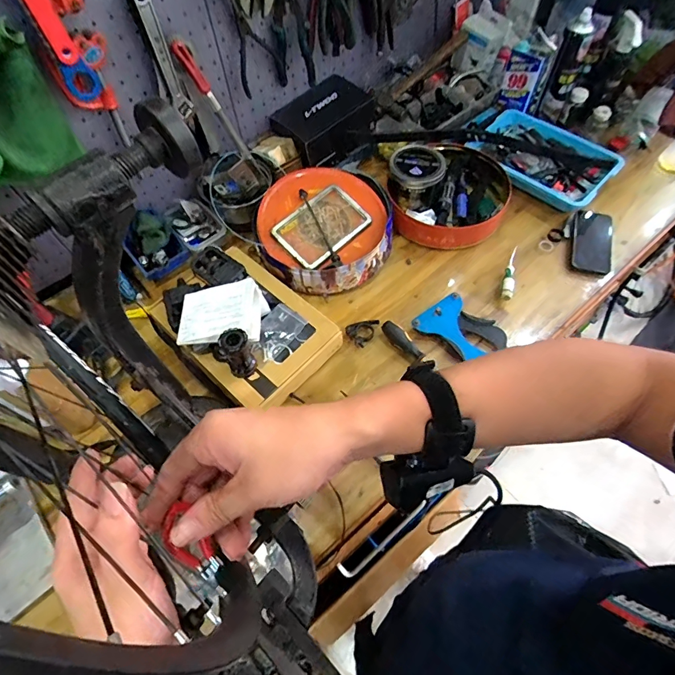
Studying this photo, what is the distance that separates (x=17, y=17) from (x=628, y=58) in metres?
1.21

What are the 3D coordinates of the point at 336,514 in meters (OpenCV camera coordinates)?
(-0.002, 0.284, 0.660)

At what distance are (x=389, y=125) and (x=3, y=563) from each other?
3.871 feet

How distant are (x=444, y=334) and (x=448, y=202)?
0.35 m

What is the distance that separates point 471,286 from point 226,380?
54.6 cm

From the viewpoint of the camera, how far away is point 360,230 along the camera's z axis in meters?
0.87

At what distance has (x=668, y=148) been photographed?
43.19 inches

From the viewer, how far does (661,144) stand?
1.11 meters

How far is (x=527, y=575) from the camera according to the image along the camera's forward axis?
1.103 feet

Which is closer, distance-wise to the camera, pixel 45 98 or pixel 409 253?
pixel 45 98

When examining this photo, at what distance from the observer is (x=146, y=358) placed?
43.8 centimetres

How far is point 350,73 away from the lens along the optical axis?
1.01 meters

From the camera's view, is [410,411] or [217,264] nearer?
[410,411]

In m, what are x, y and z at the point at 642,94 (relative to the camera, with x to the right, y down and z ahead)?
(0.787, -0.627, 1.068)

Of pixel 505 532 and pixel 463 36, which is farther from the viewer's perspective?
pixel 463 36

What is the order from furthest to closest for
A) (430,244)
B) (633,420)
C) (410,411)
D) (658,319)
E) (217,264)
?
1. (658,319)
2. (430,244)
3. (217,264)
4. (633,420)
5. (410,411)

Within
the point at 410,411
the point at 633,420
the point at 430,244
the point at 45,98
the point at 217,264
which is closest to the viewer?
the point at 410,411

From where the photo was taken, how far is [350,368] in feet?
2.56

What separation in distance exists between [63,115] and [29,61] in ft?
0.29

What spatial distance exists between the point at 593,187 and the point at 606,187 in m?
0.07

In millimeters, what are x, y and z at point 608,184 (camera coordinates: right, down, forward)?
(691, -389, 1052)

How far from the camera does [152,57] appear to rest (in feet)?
2.31

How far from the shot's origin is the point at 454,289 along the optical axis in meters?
0.88
